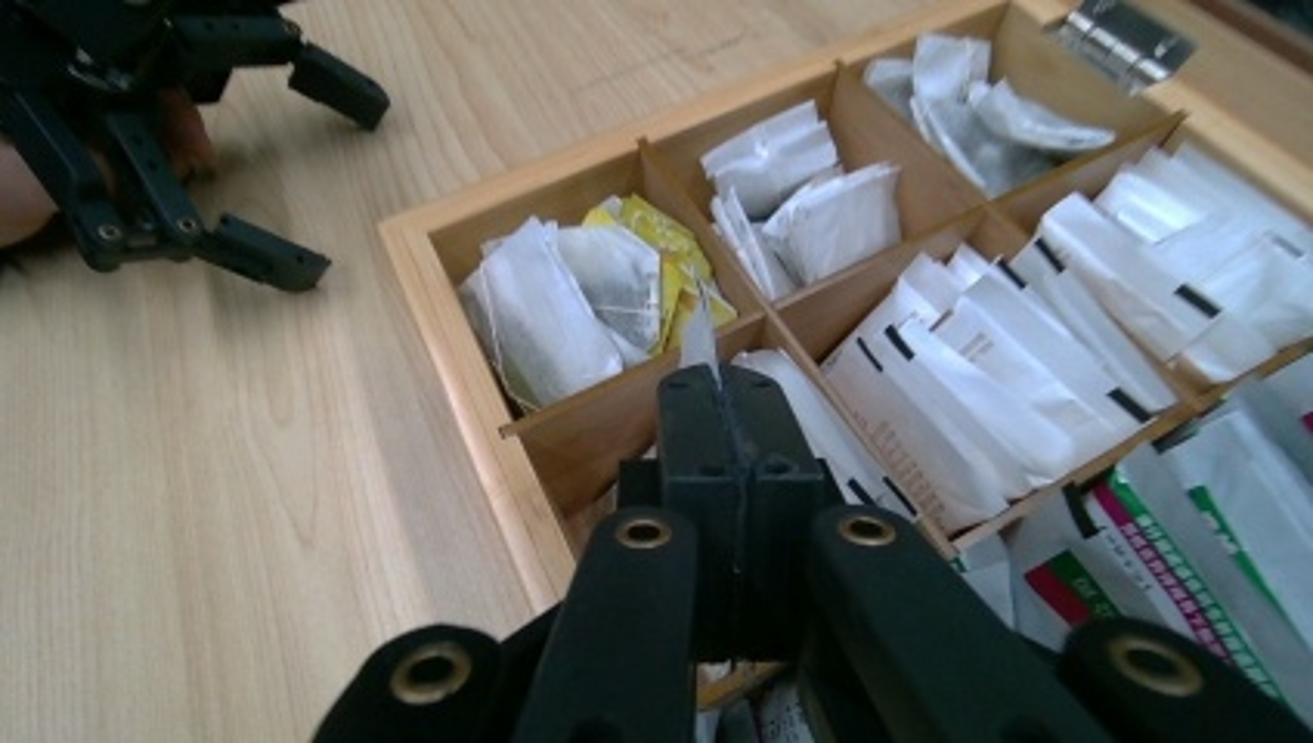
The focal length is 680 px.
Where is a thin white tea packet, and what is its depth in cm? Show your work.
Pixel: (1020, 119)
Opposite edges: (974, 93), (1090, 151)
Apparent span = sqrt((1090 - 974)^2 + (151 - 93)^2) = 130 px
Physical span: about 4.1 cm
Depth = focal length * physical span / apparent span = 680 * 4.1 / 130 = 21.4 cm
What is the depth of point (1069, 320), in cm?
16.0
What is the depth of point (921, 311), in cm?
17.7
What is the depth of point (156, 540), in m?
0.223
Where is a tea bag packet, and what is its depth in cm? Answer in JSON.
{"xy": [543, 338], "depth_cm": 17.7}
